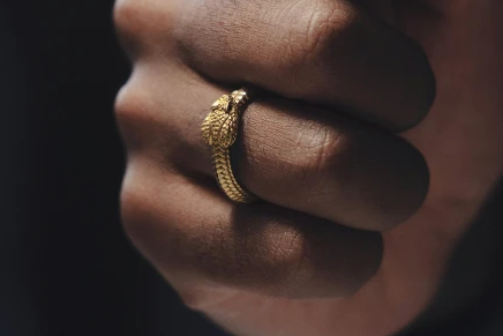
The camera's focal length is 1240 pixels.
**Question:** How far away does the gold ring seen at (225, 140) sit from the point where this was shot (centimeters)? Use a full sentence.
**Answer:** The gold ring seen at (225, 140) is at a depth of 24.1 centimetres.

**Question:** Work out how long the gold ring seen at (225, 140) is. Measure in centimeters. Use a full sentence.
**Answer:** The object referred to as the gold ring seen at (225, 140) is roughly 2.1 centimetres long.

